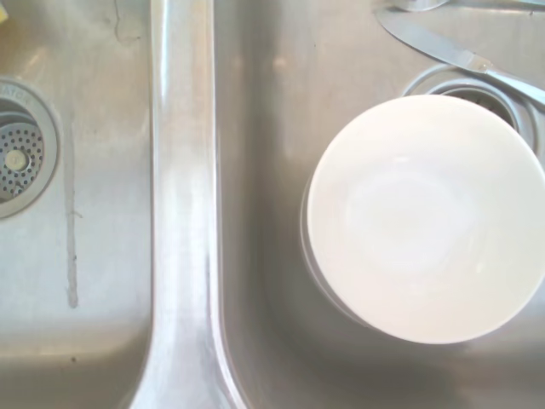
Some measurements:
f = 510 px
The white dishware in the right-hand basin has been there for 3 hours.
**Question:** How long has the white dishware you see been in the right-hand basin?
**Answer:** 3 hours

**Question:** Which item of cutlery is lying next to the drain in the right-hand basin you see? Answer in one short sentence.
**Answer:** A knife is lying next to the drain in the right-hand basin.

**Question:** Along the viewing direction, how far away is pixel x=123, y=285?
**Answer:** 42.6 cm

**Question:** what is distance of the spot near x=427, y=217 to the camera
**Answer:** 35.2 cm

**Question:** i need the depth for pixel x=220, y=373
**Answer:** 21.9 cm

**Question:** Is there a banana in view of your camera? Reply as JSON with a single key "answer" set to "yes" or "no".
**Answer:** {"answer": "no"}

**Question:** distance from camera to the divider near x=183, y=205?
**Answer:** 22.5 cm

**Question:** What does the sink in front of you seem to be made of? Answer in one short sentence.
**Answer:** The sink seems to be made of stainless steel.

